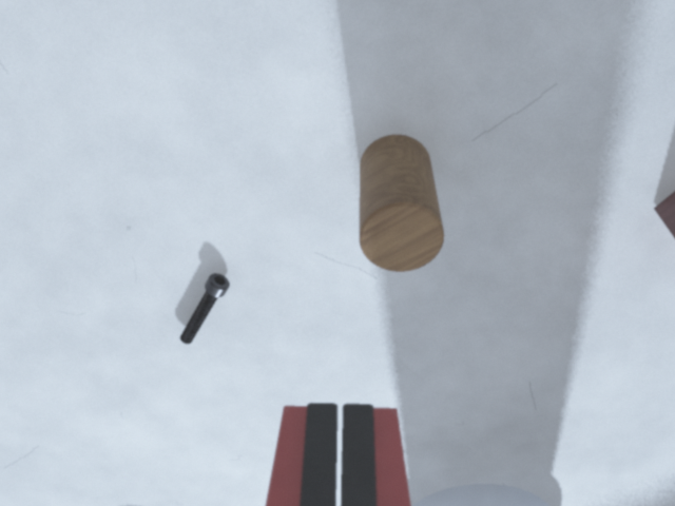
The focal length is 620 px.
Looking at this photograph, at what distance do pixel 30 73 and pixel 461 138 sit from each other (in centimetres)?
14.8

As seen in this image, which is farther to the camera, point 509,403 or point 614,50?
point 509,403

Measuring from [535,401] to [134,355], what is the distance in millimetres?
191

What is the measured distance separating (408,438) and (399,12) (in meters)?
0.211

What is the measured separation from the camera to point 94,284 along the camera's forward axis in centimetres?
26.2

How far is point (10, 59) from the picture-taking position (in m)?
0.205

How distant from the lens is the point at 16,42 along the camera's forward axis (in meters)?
0.202

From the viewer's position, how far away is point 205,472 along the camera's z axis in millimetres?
341

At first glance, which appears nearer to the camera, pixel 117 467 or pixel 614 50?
pixel 614 50

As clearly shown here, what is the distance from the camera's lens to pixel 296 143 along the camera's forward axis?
22.0cm

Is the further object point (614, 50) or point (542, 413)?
point (542, 413)

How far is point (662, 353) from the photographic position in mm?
276

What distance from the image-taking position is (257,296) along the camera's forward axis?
0.264 meters

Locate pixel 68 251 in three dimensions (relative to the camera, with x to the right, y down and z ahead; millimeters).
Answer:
(-110, -1, 252)

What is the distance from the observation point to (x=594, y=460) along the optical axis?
0.323 meters

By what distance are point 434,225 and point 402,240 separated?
11 mm

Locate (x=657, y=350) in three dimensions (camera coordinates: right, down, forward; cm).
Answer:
(14.2, 4.3, 27.5)

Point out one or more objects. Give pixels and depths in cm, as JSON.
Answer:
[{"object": "cylinder", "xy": [399, 205], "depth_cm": 18.0}, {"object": "bolt", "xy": [205, 306], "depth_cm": 25.8}]
